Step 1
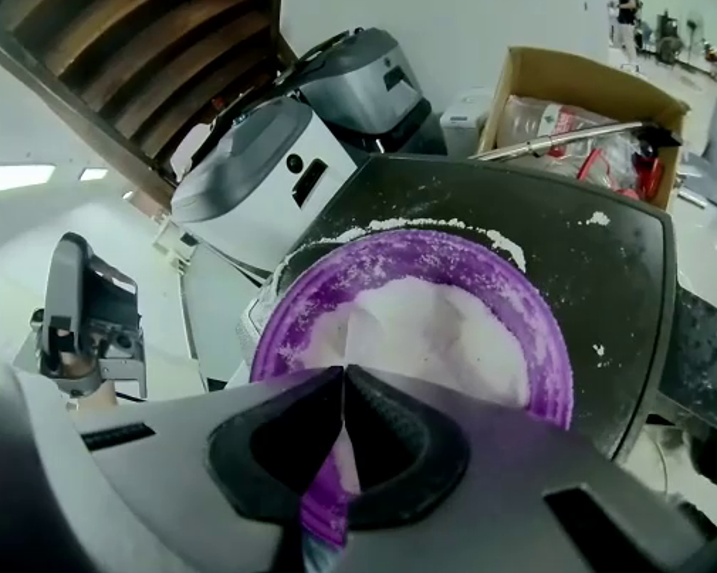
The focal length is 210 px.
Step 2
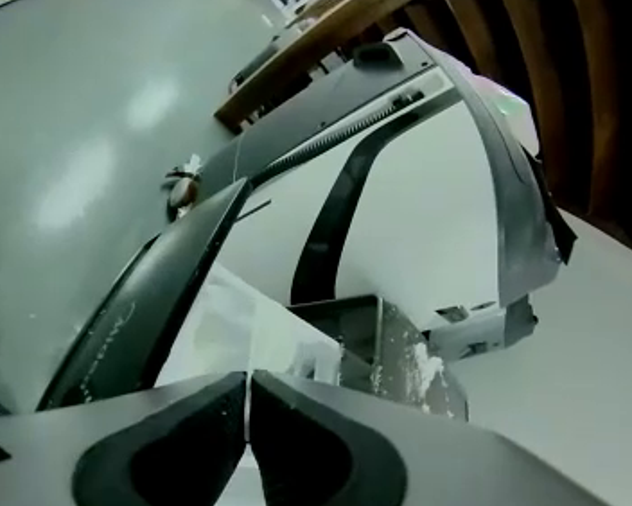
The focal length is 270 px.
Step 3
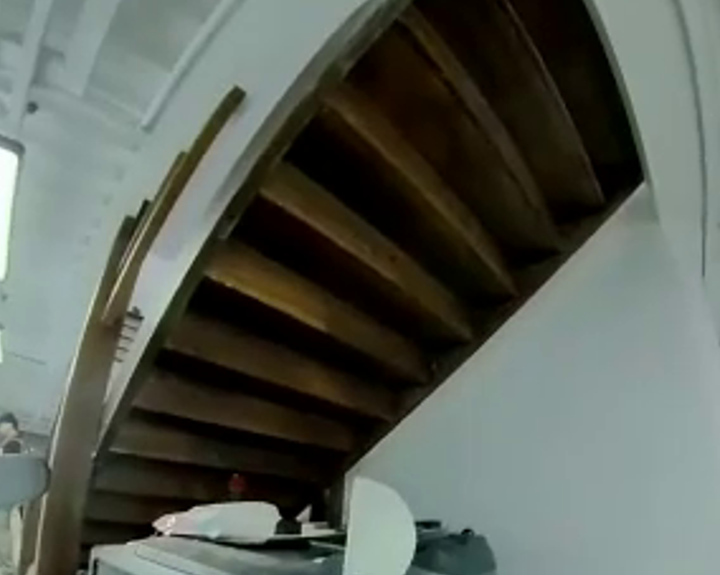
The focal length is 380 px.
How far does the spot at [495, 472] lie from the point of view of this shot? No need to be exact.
1478mm
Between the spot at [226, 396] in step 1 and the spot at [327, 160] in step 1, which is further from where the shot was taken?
The spot at [327, 160] in step 1
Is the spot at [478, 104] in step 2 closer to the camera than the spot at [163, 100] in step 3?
Yep
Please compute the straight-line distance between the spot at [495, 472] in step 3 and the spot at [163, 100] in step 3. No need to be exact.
1928mm
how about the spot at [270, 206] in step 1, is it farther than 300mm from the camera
Yep
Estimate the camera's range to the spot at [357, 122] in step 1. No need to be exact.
781mm
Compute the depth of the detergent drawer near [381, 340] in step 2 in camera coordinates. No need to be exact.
212mm
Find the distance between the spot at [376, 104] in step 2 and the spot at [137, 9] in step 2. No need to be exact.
1863mm
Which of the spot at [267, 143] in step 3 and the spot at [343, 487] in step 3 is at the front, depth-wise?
The spot at [267, 143] in step 3
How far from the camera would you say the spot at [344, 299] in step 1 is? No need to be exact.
170mm
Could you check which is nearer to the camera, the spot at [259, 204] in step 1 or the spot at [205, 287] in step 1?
The spot at [259, 204] in step 1
